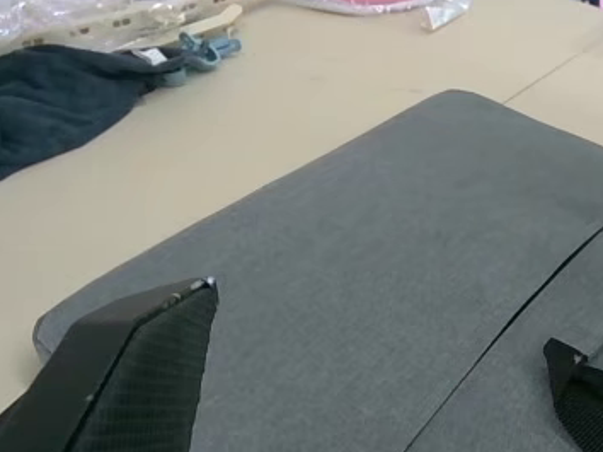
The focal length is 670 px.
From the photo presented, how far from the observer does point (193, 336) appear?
0.10m

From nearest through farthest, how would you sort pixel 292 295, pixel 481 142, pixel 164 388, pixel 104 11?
pixel 164 388, pixel 292 295, pixel 481 142, pixel 104 11

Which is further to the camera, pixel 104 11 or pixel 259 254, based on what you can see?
pixel 104 11

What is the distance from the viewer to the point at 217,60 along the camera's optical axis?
2.159 feet

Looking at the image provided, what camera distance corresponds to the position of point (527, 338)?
0.31 meters

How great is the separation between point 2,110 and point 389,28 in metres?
0.41

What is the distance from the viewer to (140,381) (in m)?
0.07

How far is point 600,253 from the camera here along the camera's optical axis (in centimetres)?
35.5

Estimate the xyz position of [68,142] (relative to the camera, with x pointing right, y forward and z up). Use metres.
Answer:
(-0.177, 0.545, 0.064)

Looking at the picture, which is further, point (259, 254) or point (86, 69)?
point (86, 69)

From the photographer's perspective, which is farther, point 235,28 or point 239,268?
point 235,28

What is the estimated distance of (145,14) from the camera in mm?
648

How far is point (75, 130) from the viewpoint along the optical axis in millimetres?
549

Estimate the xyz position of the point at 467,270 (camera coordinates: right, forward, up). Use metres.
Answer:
(0.089, 0.350, -0.024)

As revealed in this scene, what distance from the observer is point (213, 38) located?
0.67 metres

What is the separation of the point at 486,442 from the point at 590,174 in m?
0.23

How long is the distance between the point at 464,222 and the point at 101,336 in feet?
1.09

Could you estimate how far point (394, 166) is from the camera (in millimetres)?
444

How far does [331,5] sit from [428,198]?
0.44 meters

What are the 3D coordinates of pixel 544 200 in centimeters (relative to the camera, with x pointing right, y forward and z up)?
(15.1, 40.3, 1.6)

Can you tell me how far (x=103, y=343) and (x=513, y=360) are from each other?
0.26 meters

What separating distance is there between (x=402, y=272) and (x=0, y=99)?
1.131 feet

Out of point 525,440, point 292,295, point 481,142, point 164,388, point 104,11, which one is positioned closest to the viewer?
point 164,388
